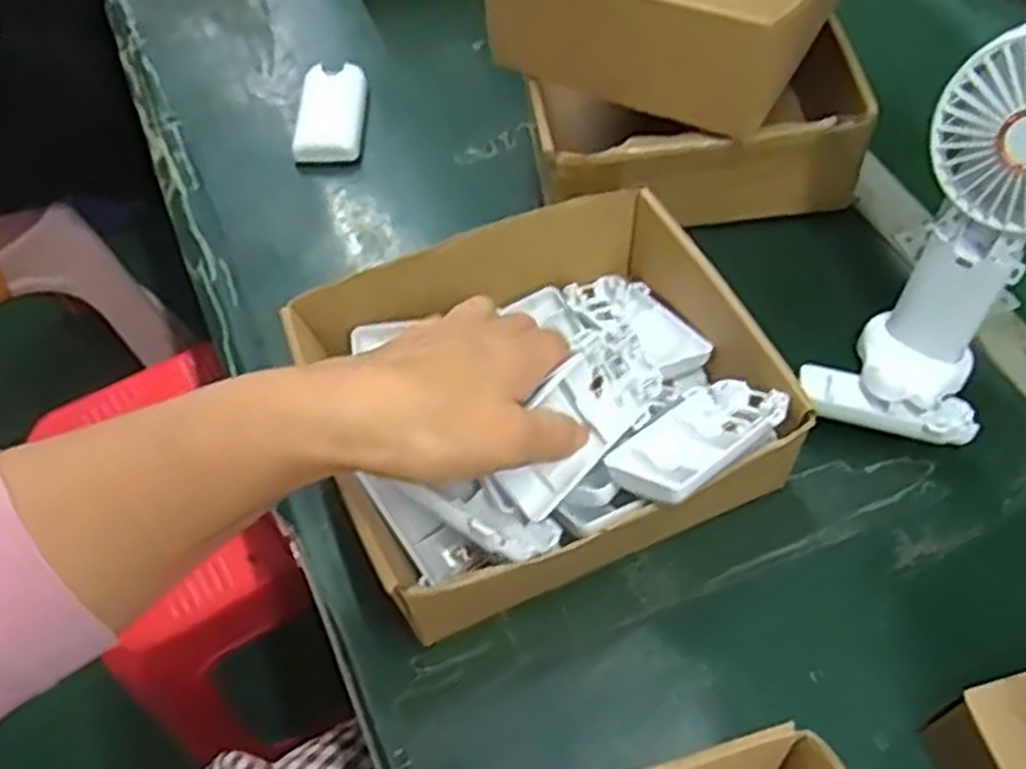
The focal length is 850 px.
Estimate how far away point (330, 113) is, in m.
0.587
